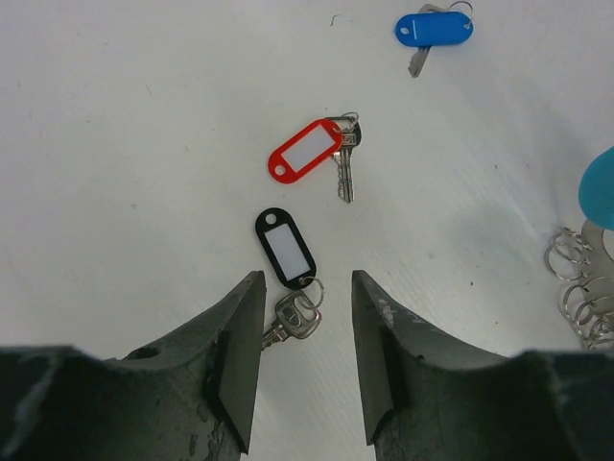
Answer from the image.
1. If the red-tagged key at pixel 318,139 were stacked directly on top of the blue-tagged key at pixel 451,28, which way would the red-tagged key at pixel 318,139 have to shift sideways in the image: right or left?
right
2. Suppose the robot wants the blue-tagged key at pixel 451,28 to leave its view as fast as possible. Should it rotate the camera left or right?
left
